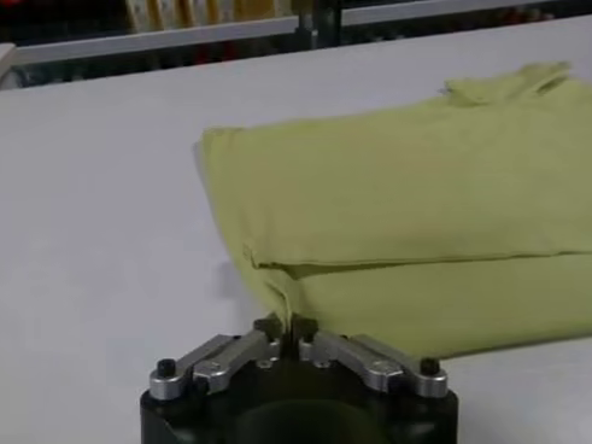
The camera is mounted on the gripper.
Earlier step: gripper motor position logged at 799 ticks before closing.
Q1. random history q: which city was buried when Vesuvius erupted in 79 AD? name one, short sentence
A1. Pompeii was buried by the eruption.

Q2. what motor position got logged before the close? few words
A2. 799 ticks

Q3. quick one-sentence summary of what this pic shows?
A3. A two-jaw gripper is at the corner of a folded yellow-green cloth item on a white table, with shelves in the background.

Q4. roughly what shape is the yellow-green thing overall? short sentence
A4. It's roughly rectangular.

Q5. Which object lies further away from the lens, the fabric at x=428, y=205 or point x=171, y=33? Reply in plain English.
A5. Point x=171, y=33 sits farther back.

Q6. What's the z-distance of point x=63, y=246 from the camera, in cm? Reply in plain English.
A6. It's roughly 29.8 centimeters from the lens.

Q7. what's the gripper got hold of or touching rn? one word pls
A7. Fabric

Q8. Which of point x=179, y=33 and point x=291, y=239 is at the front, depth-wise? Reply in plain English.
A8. I'd say point x=291, y=239.

